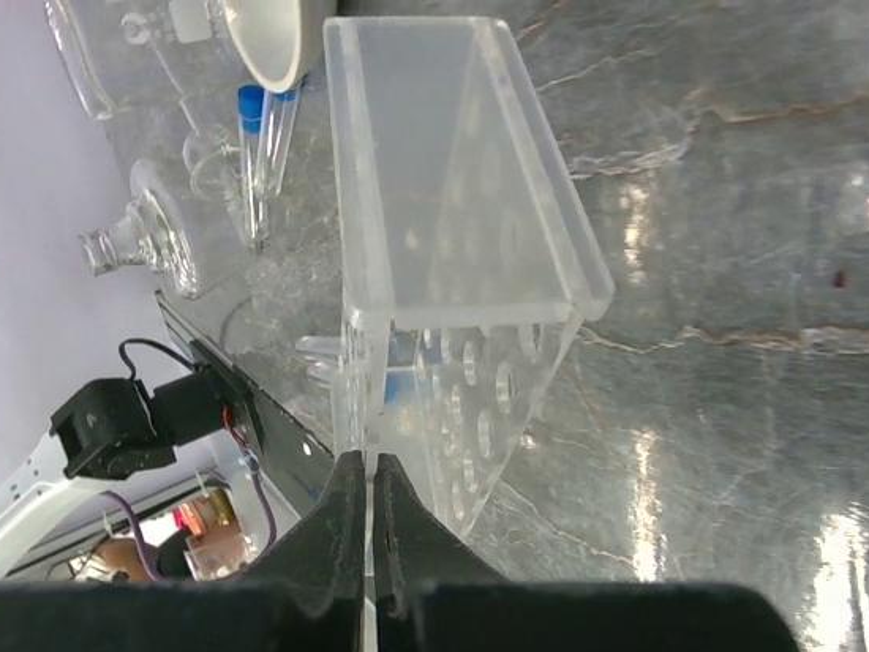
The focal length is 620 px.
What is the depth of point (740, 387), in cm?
12.0
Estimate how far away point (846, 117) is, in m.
0.088
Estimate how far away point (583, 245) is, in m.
0.090
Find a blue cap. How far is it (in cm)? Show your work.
Pixel: (248, 95)
Edge pixels: (250, 84), (250, 131)
Apparent size = 131 − 84 = 47 px
Physical size ≈ 2.0 cm
Distance = focal length × physical size / apparent size = 620 × 2.0 / 47 = 26.4 cm
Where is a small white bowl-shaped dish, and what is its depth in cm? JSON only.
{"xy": [277, 32], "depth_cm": 19.8}
